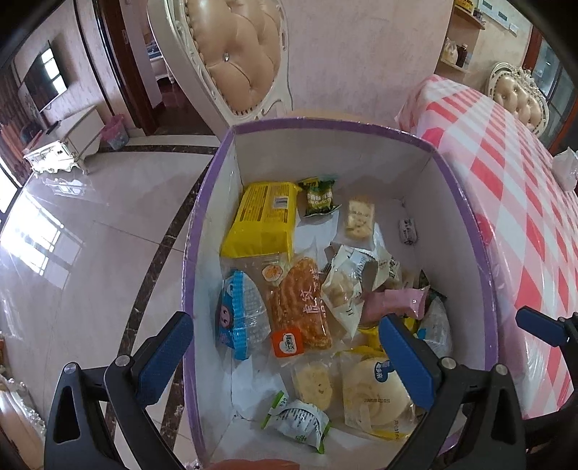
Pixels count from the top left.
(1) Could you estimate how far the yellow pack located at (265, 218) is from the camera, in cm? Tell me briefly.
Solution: Around 20.5 cm.
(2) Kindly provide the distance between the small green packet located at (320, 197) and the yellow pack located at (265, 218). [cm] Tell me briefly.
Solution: Approximately 9.3 cm.
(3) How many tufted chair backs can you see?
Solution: You can see two tufted chair backs.
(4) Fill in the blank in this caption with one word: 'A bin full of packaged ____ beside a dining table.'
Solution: Food
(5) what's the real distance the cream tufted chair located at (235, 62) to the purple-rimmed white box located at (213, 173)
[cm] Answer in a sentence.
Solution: I get 35.1 cm.
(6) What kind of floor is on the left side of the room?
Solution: Shiny, light-coloured tiles with dark borders
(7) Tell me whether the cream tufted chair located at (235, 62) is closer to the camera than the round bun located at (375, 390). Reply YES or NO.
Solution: NO.
